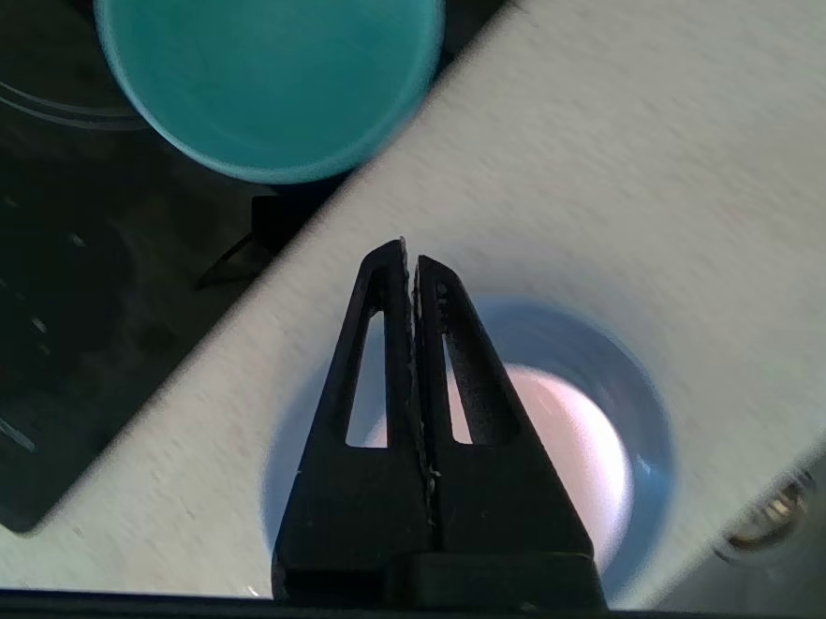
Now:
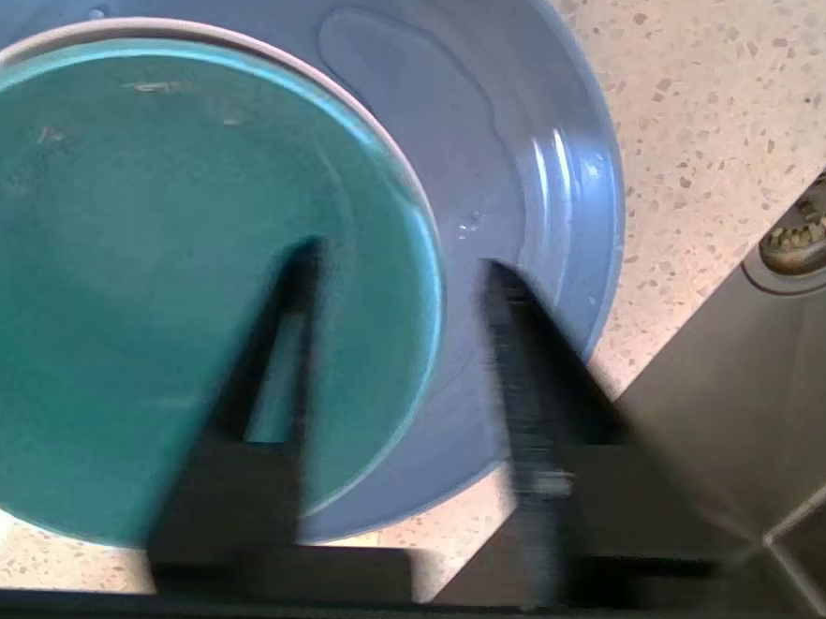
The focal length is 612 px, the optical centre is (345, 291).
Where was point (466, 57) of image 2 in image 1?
[593, 382]
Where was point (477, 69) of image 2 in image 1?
[597, 389]
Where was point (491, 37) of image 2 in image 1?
[608, 376]
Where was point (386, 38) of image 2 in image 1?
[556, 365]
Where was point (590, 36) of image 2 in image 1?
[655, 384]
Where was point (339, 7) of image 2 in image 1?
[538, 346]
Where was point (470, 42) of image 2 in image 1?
[597, 375]
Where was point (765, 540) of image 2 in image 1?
out of view
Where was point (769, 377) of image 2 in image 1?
out of view
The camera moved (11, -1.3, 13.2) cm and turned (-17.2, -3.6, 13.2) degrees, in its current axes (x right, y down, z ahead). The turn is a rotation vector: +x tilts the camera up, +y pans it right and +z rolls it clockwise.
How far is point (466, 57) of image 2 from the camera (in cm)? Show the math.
Match in image 1: (593, 382)
Lens distortion: small
Corrected for the turn = (593, 382) rotated by (17.2, 3.6, -13.2) degrees = (636, 132)
Parallax in x = 636 - 466 = 170 px
Pixels from centre = 636 - 345 = 291 px
Depth = (focal length * move right - pixels from centre * move ahead) / parallax = (612 * 11 - 291 * 13.2) / 170 = (6732 - 3841.2) / 170 = 2890.8 / 170 = 17.0 cm
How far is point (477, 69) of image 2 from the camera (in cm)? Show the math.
Match in image 1: (597, 389)
Lens distortion: small
Corrected for the turn = (597, 389) rotated by (17.2, 3.6, -13.2) degrees = (641, 138)
Parallax in x = 641 - 477 = 164 px
Pixels from centre = 641 - 345 = 296 px
Depth = (focal length * move right - pixels from centre * move ahead) / parallax = (612 * 11 - 296 * 13.2) / 164 = (6732 - 3907.2) / 164 = 2824.8 / 164 = 17.2 cm
